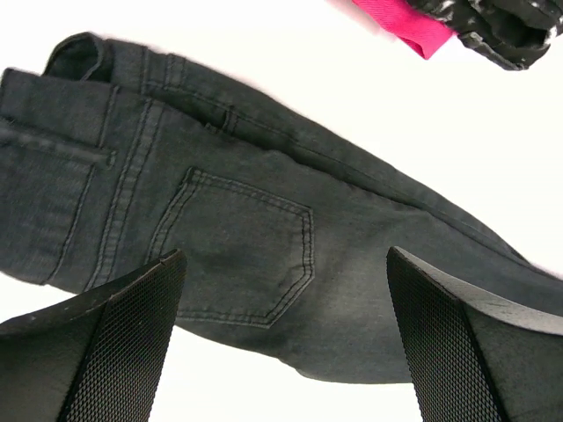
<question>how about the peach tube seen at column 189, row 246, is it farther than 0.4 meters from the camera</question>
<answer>This photo doesn't show any peach tube.</answer>
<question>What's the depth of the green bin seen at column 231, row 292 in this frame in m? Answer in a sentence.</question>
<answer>I don't see a green bin.</answer>
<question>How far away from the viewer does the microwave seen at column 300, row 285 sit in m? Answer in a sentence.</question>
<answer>This image doesn't seem to have a microwave in it.</answer>
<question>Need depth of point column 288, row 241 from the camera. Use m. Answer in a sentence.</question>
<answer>I'd say 0.292 meters.</answer>
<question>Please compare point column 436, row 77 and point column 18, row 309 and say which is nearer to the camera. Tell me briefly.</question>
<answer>Point column 18, row 309, by the look of it.</answer>
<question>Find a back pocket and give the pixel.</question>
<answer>column 238, row 251</answer>
